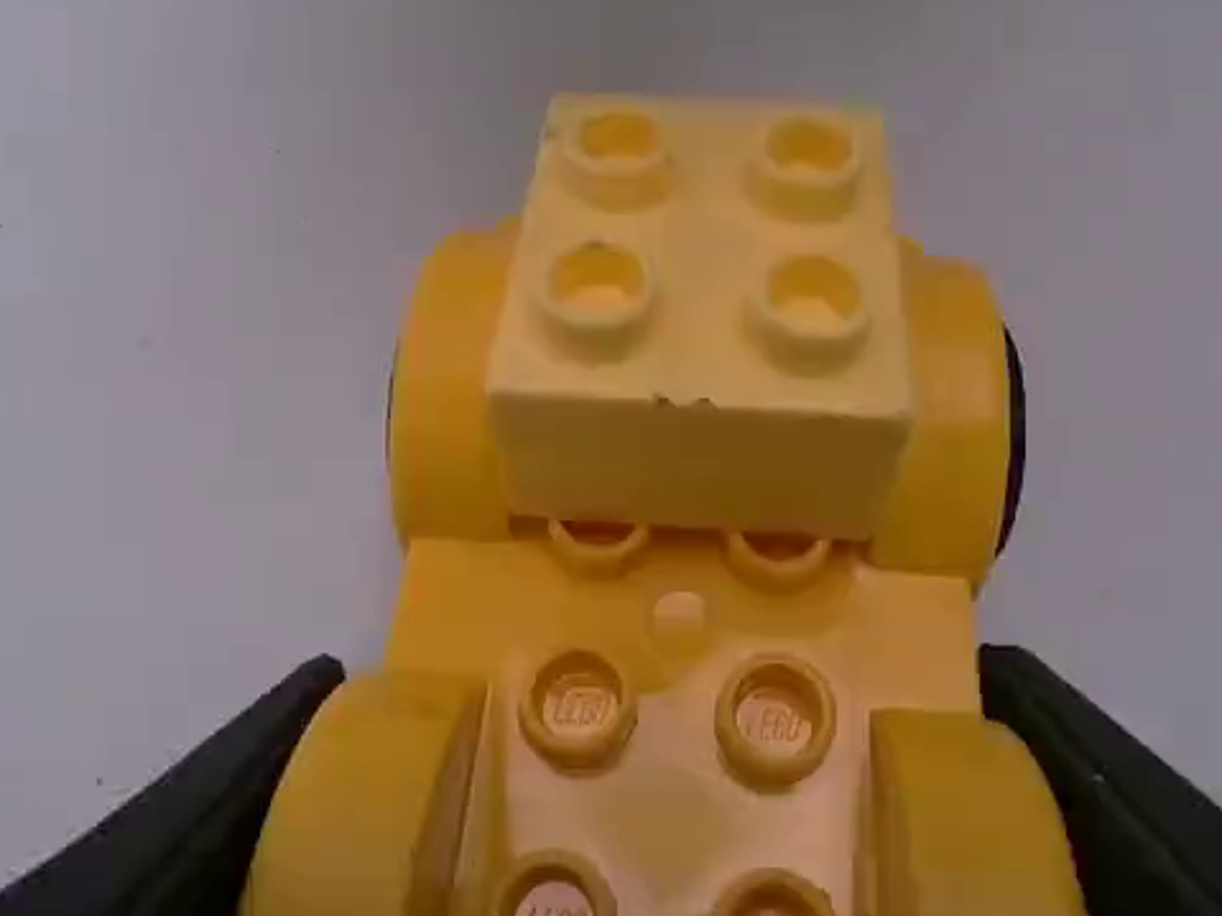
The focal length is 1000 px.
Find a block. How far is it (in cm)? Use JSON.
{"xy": [700, 463], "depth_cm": 7.7}
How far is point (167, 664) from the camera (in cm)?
10.3
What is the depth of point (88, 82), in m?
0.152
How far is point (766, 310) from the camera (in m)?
0.074
